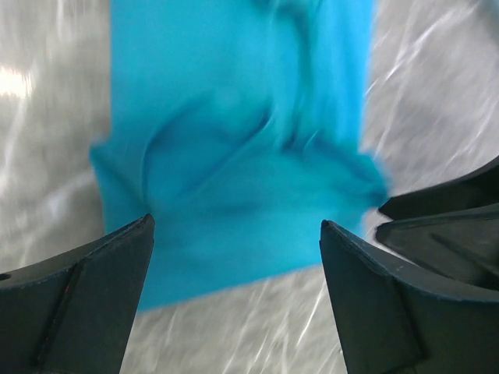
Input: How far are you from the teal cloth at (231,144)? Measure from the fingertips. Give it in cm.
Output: Right now, the teal cloth is 8.3 centimeters from the gripper tips.
